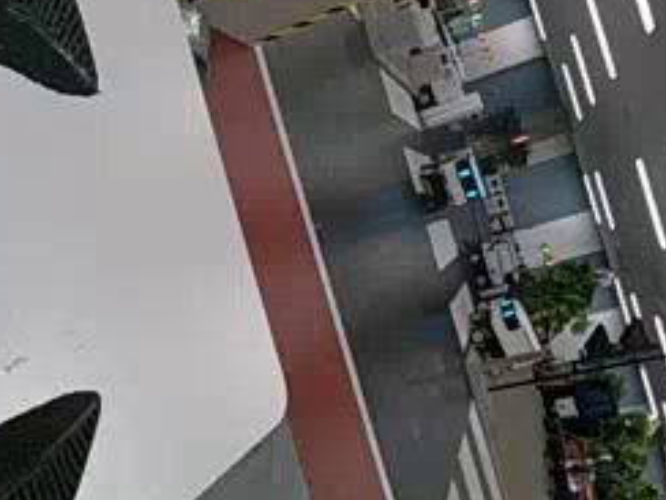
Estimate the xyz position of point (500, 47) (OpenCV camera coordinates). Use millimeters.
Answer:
(2353, -2840, 8253)

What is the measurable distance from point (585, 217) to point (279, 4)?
699.1 cm

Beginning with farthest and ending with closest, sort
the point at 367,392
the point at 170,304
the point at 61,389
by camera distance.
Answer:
1. the point at 367,392
2. the point at 170,304
3. the point at 61,389

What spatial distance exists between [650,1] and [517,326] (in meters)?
3.76

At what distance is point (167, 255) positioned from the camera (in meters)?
0.49

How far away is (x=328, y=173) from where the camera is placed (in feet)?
12.63

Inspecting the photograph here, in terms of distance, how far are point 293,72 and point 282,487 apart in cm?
256.0

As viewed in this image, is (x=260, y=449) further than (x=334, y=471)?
No

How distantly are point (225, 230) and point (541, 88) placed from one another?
8.47 meters

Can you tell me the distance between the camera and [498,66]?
830.5 centimetres

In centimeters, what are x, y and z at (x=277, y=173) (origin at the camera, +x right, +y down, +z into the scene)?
(-28.8, -39.3, 303.9)

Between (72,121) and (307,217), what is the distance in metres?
2.84

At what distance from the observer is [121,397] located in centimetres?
40.1

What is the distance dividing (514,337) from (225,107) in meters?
5.33

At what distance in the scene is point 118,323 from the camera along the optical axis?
0.42m

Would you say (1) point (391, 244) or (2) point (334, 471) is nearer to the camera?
(2) point (334, 471)

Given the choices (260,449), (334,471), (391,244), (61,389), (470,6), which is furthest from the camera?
(470,6)

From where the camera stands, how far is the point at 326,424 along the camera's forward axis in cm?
271.6

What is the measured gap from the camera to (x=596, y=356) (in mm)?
6382

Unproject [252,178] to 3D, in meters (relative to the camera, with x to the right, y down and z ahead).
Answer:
(-0.372, -0.327, 2.727)

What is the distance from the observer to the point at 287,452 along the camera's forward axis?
2265mm

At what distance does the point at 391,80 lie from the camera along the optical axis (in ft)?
24.26

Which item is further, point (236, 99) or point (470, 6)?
point (470, 6)
